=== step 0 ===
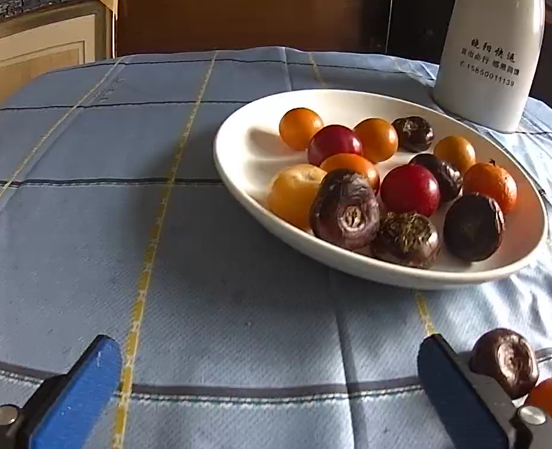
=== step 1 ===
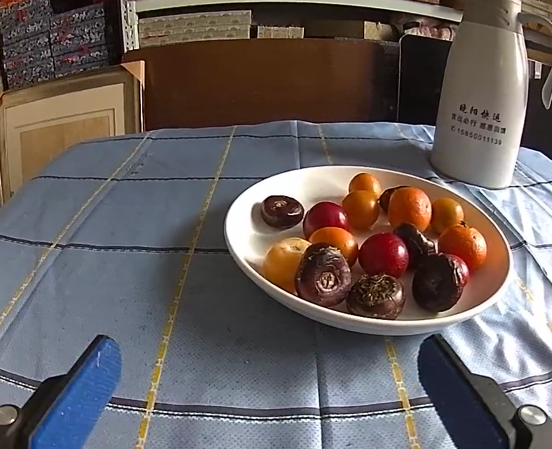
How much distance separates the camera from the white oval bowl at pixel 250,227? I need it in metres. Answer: 0.334
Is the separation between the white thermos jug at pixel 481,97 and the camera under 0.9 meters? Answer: yep
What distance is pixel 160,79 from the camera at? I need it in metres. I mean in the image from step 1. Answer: 1.141
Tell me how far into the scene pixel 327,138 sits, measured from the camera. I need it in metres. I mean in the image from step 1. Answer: 0.619
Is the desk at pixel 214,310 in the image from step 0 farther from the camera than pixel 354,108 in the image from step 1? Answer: nope
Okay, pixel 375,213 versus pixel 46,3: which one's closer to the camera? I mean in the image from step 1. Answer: pixel 375,213
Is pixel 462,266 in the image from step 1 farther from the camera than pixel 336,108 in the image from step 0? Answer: nope
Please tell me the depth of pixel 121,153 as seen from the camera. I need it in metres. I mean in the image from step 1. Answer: 0.565
